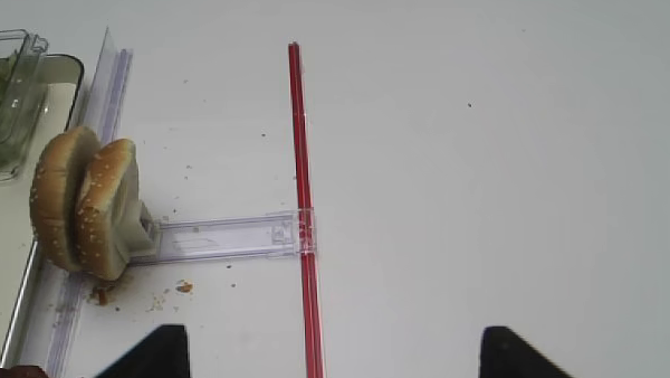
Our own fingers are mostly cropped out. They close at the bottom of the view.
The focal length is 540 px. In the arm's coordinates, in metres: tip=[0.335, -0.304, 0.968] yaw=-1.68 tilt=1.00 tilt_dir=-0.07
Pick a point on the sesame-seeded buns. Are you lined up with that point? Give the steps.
Sesame-seeded buns: pixel (85, 202)
Spot straight below the gripper: below the image
Error right in the image: about -0.134 m
Error up in the image: about 0.127 m
Image right, in the arm's axes = (cos(yaw), sin(yaw)) = (cos(-1.68), sin(-1.68)) = (-0.109, -0.994)
Image up, in the arm's axes = (-sin(yaw), cos(yaw)) = (0.994, -0.109)
Move = error right * image right + error up * image up = -0.134 * (-0.109, -0.994) + 0.127 * (0.994, -0.109) = (0.141, 0.119) m
Target = tip + move = (0.335, -0.304) + (0.141, 0.119) = (0.476, -0.185) m
Distance to move = sqrt(0.141^2 + 0.119^2) = 0.185 m
Lined up (within 0.02 m)? 0.185 >= 0.02, so no
